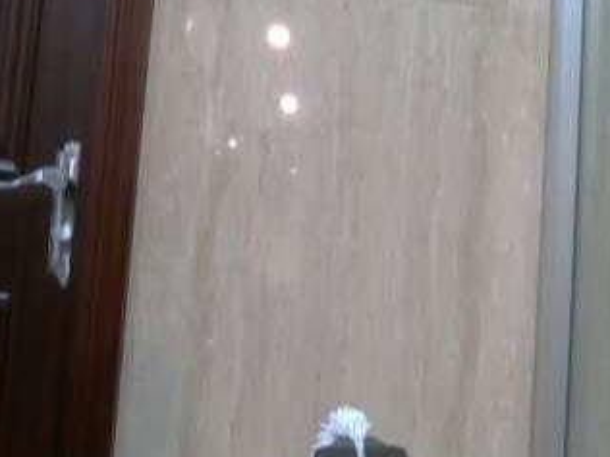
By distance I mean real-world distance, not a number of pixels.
Between the spot at pixel (x=45, y=321) and the spot at pixel (x=143, y=245), the distance is 19.7cm.
As the crow flies, the spot at pixel (x=526, y=189) to the spot at pixel (x=300, y=236) is 28.9cm.
The distance from the camera to the spot at pixel (x=45, y=321) is 85.1cm.
The straight-line distance between the spot at pixel (x=182, y=278) and the spot at pixel (x=280, y=10) is 28.3cm.
The camera sees the spot at pixel (x=182, y=278) at a depth of 76.0cm.
Along the camera's viewing axis, the spot at pixel (x=300, y=236) is 76.6cm out.
